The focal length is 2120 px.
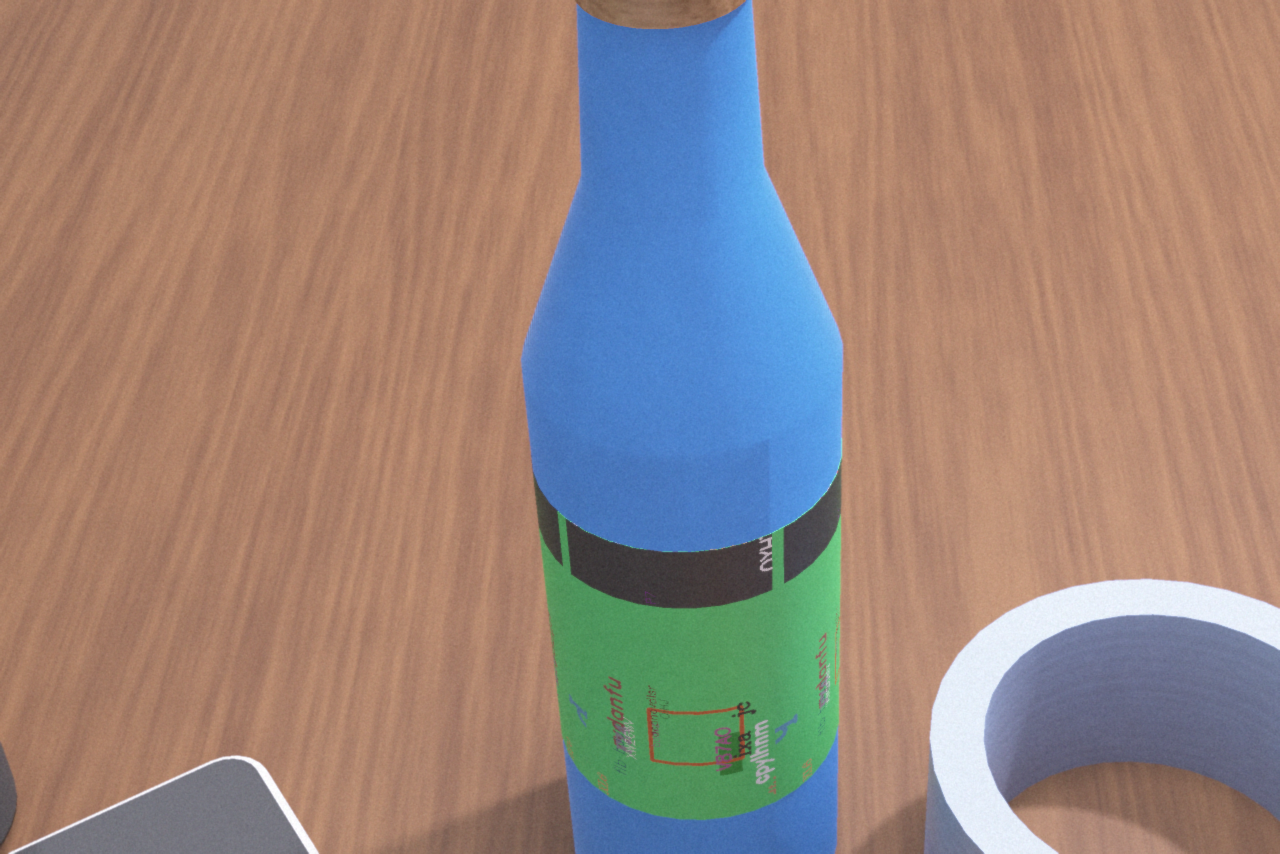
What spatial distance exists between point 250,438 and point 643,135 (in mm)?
280

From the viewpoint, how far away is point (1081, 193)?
674 millimetres

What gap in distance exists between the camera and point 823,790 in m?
0.452

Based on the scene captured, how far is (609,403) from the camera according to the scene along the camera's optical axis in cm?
37.3

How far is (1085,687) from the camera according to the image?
47.5 cm

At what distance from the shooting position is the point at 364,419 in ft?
1.985

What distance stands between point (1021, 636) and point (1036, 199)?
0.813ft

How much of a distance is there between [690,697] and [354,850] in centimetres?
11.3

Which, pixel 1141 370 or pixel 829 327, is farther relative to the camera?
pixel 1141 370

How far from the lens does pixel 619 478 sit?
379 mm

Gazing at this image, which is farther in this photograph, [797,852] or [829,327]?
[797,852]

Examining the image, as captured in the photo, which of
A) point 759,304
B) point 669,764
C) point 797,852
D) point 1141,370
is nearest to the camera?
point 759,304

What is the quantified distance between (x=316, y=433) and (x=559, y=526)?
21.6cm

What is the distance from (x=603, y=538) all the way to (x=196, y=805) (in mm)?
150

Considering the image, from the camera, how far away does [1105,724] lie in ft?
1.590

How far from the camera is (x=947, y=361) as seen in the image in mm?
612

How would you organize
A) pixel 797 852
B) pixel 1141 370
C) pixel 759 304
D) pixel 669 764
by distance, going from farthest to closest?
1. pixel 1141 370
2. pixel 797 852
3. pixel 669 764
4. pixel 759 304

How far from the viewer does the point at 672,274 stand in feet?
1.186

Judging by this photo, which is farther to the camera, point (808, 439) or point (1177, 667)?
point (1177, 667)

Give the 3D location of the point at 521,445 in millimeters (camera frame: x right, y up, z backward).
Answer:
(-33, -5, -593)

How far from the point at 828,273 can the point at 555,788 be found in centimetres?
21.5

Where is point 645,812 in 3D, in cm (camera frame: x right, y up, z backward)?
(0.1, -7.9, -43.7)

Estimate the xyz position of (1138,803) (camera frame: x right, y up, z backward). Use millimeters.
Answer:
(114, -86, -483)
